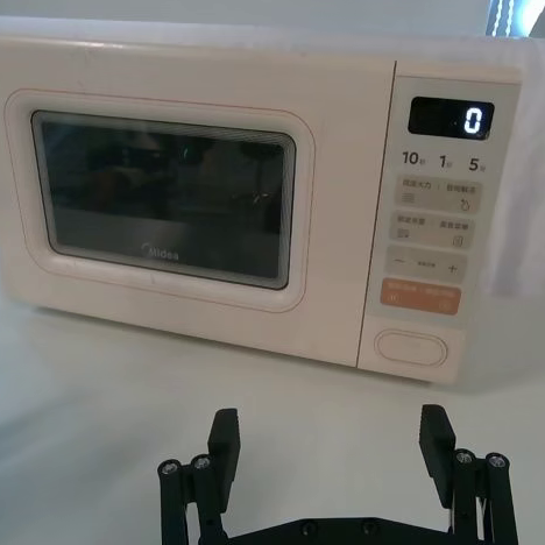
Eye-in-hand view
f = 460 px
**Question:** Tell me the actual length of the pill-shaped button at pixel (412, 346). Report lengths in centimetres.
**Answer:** It's 5.7 cm long.

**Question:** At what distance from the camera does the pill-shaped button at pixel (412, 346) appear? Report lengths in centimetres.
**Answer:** 36.2 cm or so.

